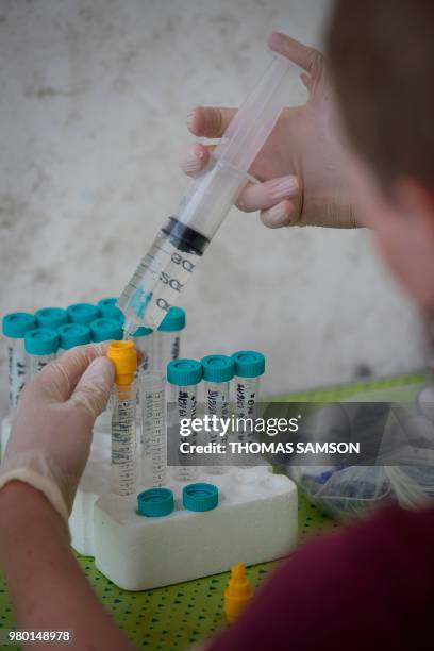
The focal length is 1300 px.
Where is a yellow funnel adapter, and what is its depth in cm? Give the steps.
Pixel: (236, 593)
Edge pixels: (231, 622), (241, 563)
Size in pixels = sqrt((241 - 231)^2 + (622 - 563)^2) = 60 px
Actual size ≈ 3.8 cm
Distance = focal length * actual size / size in pixels = 1300 * 3.8 / 60 = 82.3 cm
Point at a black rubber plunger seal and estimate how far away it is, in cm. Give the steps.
Pixel: (185, 237)
Edge pixels: (166, 224), (204, 249)
Size in pixels = sqrt((204 - 166)^2 + (249 - 224)^2) = 45 px
Actual size ≈ 3.0 cm
Distance = focal length * actual size / size in pixels = 1300 * 3.0 / 45 = 86.7 cm
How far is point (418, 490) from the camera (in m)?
0.90
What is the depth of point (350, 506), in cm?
91.6
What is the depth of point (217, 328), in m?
1.21
